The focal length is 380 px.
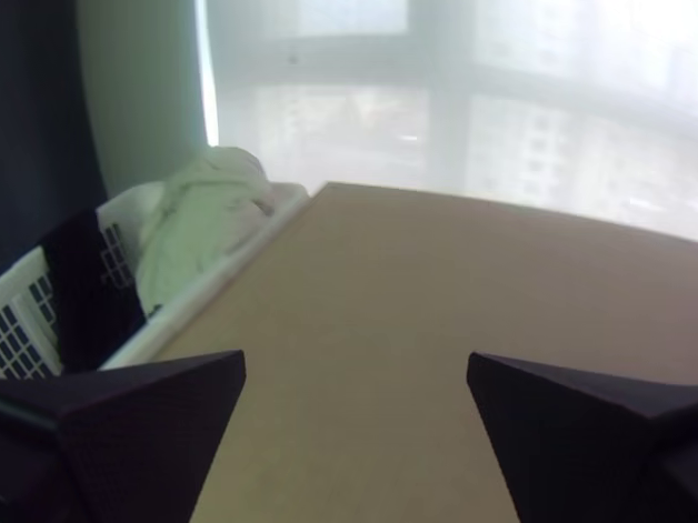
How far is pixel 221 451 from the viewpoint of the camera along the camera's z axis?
247 millimetres

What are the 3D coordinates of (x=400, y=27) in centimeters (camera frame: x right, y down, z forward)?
(9.8, -45.4, 63.8)

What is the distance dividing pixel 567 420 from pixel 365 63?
0.77 m

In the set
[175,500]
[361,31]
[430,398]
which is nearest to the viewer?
[175,500]

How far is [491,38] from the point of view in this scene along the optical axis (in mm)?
591

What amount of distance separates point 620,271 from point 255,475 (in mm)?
430

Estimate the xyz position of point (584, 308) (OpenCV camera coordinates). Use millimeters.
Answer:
(234, 46, 329)

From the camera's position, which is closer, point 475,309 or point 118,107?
point 475,309

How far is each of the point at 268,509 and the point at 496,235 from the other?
0.40 meters

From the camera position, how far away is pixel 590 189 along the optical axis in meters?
0.67

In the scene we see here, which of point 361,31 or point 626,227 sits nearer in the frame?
point 626,227

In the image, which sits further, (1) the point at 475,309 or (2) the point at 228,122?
(2) the point at 228,122

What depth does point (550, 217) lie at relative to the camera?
0.49m

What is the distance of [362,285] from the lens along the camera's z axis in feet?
1.33

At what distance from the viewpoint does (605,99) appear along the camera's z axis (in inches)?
22.20

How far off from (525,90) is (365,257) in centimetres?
48.2

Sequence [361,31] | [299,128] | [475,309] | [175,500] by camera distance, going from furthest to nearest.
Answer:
[299,128]
[361,31]
[475,309]
[175,500]

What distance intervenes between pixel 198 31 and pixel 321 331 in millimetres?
820

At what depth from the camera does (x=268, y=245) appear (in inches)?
19.45

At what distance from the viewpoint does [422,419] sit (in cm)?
25.8

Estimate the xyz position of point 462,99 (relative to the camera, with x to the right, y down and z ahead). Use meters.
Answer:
(0.221, -0.317, 0.677)

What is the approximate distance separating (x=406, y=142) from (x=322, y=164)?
20.2cm

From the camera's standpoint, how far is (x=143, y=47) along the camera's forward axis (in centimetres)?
81.7
